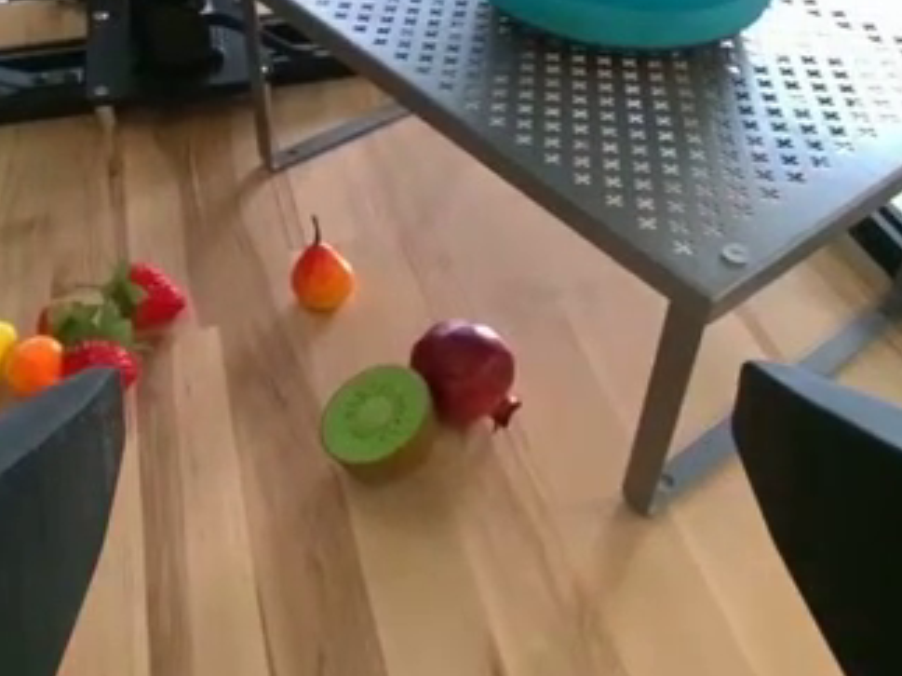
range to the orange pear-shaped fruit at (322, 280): 46.9 cm.
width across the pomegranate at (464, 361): 4.0 cm.
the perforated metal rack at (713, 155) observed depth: 34.8 cm.
